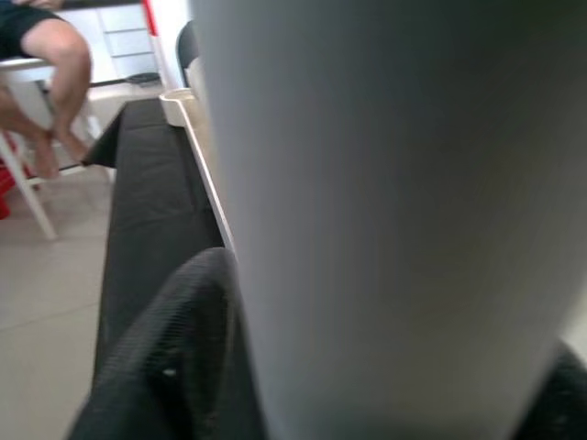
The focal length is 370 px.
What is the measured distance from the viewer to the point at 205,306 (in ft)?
0.247

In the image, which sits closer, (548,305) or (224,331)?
(548,305)

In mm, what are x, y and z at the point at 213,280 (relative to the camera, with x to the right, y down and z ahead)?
(-17, 14, 80)

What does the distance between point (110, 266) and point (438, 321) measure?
0.282 metres

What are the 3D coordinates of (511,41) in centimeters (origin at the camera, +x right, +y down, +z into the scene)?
(2.6, -2.1, 4.4)

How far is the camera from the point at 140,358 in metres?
0.061

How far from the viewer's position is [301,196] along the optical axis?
54 mm

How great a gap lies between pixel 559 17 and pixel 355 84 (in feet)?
0.081

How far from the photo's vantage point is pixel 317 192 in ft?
0.174

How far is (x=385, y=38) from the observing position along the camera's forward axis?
43 millimetres

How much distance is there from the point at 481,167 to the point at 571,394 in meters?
0.043

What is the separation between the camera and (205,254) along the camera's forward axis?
8.7 centimetres

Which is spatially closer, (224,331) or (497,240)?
(497,240)

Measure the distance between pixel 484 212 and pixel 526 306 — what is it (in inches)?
0.74

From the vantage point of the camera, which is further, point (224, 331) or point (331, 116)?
point (224, 331)

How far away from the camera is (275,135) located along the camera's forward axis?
2.04 inches

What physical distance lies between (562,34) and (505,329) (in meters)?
0.043

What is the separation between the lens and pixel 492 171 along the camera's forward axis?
0.154 ft

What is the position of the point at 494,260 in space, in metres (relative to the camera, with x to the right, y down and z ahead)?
(0.029, 0.006, 0.053)

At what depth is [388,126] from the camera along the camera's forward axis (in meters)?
0.045
